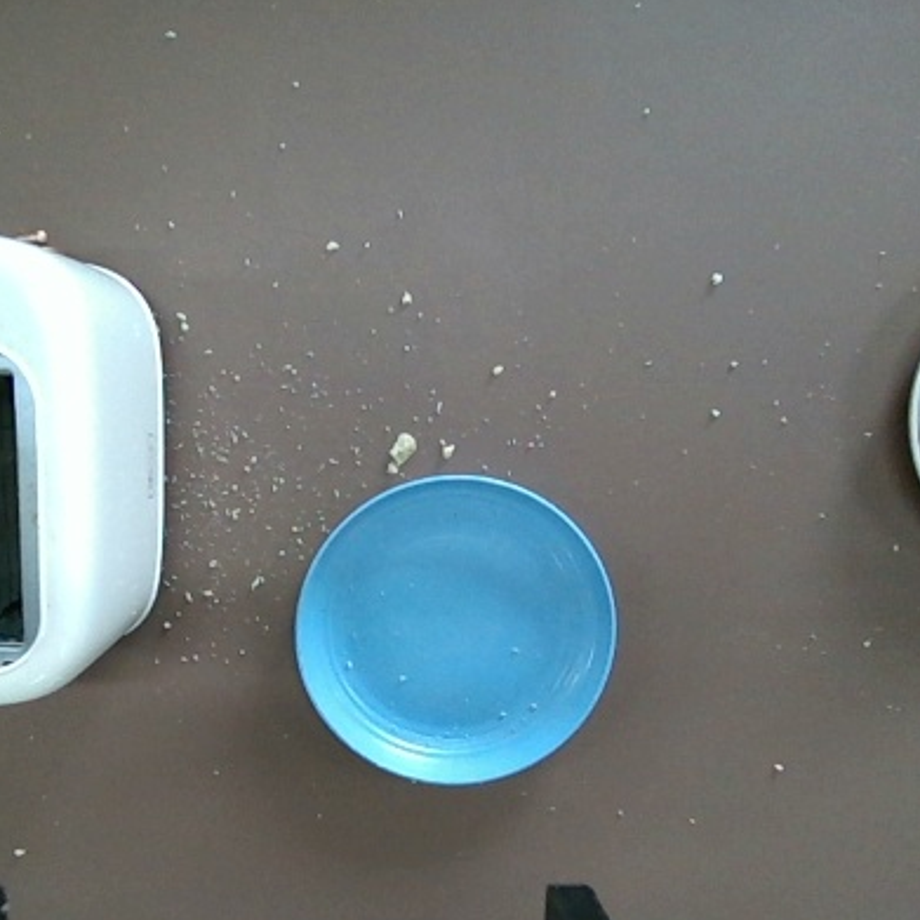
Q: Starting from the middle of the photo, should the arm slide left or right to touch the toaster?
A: left
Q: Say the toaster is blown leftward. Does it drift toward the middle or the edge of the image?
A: the edge
